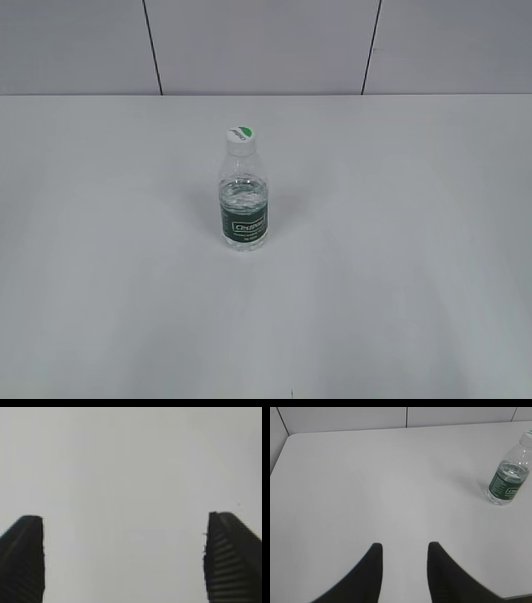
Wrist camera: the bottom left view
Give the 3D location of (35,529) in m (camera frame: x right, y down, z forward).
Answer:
(-0.023, 0.006, 0.109)

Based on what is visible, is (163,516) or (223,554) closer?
(223,554)

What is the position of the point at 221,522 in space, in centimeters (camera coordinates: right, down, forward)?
(2.3, 0.4, 11.1)

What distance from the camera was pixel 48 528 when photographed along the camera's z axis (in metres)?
0.379

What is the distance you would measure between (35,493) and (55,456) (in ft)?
0.143

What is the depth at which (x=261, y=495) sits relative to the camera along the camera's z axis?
40.2 cm

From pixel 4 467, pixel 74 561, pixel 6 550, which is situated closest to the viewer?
pixel 6 550

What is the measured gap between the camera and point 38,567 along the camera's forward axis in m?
0.114

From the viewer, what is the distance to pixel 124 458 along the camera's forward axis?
41.7cm

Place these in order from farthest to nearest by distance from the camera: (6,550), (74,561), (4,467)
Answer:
(4,467)
(74,561)
(6,550)

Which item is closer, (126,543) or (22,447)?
(126,543)

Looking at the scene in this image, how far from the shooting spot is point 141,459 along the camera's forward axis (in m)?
0.417

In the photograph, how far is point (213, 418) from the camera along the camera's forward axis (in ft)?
1.459

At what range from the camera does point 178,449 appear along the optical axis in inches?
16.68

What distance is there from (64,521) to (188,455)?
13.5 cm

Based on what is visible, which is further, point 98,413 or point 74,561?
point 98,413

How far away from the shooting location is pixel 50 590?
354 millimetres

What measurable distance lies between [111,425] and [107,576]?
0.157 m

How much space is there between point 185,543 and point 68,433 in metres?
0.158

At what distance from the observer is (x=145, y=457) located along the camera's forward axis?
0.418m

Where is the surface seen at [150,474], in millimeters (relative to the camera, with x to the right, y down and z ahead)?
(18, -28, 409)

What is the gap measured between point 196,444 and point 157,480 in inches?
2.33

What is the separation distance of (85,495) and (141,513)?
53mm
